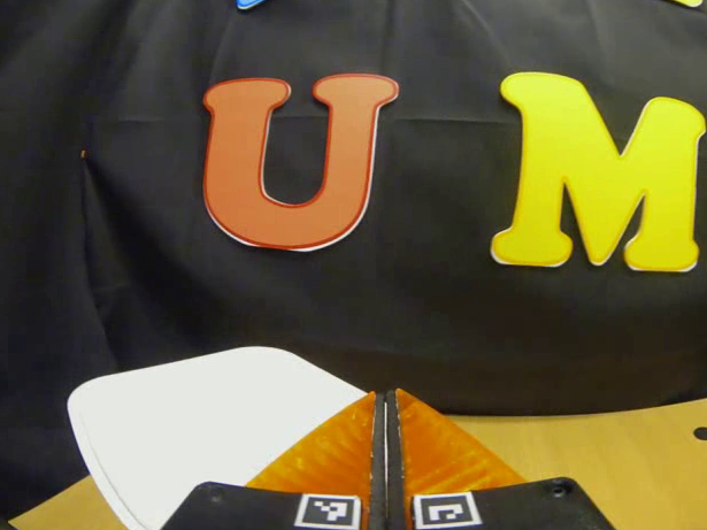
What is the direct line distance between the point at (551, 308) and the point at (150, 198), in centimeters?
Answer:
Somewhere around 64.7 centimeters.
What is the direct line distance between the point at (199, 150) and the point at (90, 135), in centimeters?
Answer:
Somewhere around 28.7 centimeters.
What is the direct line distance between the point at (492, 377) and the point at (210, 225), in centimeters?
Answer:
Somewhere around 50.2 centimeters.
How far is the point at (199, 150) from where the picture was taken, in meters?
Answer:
Approximately 0.525 meters.
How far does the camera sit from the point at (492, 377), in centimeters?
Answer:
Roughly 50.4 centimeters.
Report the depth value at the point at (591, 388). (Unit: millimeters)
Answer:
Depth: 481 millimeters.
